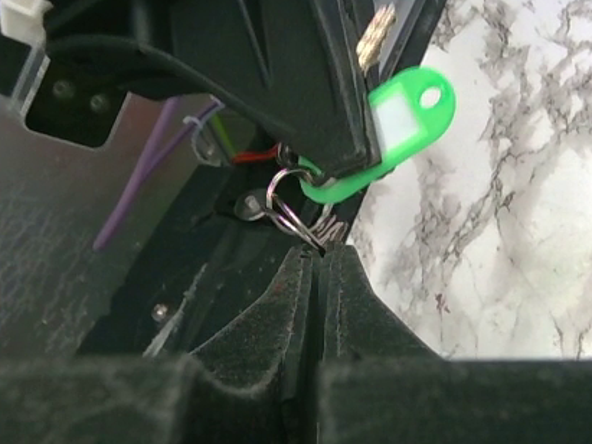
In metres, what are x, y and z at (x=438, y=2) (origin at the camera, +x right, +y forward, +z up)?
(0.143, 0.542, 0.220)

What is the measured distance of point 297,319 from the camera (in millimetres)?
94

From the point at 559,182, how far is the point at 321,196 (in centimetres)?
27.3

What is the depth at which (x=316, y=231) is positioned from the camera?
0.40 m

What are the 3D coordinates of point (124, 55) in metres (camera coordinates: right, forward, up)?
(-0.054, 0.182, 0.053)

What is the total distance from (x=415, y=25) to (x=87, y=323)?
0.39 metres

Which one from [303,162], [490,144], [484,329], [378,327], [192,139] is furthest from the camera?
[192,139]

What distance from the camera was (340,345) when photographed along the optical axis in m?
0.08

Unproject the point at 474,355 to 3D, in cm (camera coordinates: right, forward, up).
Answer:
(10.0, 31.2, -7.4)

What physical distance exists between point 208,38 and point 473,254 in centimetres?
24.1

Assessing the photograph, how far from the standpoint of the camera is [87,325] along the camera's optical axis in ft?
1.37

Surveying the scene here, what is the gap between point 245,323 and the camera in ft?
0.31

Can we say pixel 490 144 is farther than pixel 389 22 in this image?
Yes

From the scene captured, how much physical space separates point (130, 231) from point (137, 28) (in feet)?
1.02

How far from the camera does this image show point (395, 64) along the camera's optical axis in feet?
1.64

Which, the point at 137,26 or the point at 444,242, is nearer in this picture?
the point at 137,26

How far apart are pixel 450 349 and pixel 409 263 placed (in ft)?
0.21

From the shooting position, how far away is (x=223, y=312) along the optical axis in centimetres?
38.9

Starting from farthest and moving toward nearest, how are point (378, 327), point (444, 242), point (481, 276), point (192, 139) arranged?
point (192, 139) > point (444, 242) > point (481, 276) > point (378, 327)

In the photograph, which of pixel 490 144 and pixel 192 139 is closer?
pixel 490 144

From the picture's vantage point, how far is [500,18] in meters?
0.49

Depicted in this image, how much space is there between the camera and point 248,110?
157 millimetres

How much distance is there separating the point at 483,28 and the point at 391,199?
0.21 meters
